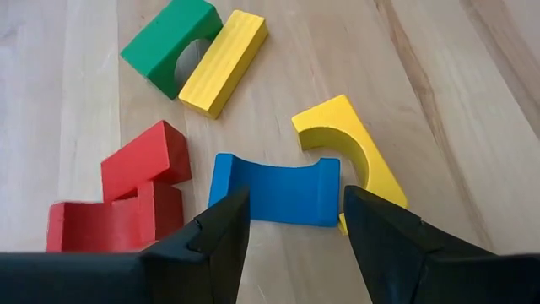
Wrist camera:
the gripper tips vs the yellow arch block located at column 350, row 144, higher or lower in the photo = lower
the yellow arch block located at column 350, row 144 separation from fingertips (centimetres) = 4.5
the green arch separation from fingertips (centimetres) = 12.4
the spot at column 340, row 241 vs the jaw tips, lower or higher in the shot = lower
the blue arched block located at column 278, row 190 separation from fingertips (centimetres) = 3.3
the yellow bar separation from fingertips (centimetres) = 10.5
